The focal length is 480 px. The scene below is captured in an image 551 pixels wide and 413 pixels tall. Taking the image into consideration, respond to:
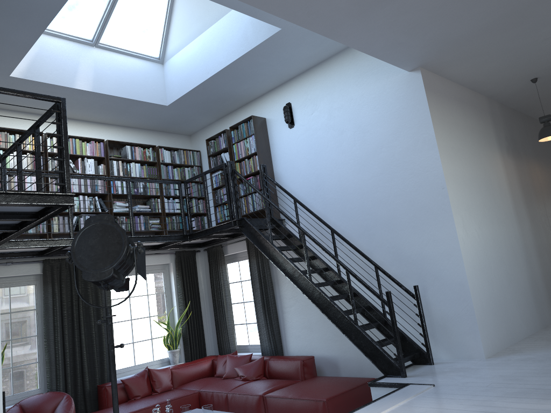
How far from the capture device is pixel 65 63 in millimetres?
6376

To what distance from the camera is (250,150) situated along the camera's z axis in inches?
286

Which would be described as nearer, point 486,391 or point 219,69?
point 486,391

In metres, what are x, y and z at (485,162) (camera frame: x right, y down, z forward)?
(2.79, -0.33, 6.34)

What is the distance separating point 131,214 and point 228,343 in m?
2.71

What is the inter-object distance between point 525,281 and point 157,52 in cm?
619

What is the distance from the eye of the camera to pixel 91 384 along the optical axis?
6.51 meters

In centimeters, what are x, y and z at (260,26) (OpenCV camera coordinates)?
(-19, -200, 594)

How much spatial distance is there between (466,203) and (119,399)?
16.9 feet

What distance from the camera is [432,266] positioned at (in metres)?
5.40

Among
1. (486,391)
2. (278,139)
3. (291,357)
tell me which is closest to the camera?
(486,391)

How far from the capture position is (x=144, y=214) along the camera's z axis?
302 inches

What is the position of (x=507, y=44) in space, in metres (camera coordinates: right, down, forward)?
(2.61, -1.61, 5.36)

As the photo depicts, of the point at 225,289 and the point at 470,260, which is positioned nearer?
the point at 470,260

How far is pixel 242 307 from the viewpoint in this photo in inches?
309

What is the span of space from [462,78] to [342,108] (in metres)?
1.58

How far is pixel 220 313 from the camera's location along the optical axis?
7.84 meters

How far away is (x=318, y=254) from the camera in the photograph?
658cm

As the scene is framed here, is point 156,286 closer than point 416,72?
No

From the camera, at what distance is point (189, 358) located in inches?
300

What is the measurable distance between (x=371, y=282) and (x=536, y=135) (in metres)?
4.64

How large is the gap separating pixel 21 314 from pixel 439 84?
6174 mm

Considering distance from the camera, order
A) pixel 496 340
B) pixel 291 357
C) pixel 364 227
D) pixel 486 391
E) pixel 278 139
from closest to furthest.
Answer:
pixel 486 391, pixel 496 340, pixel 364 227, pixel 291 357, pixel 278 139
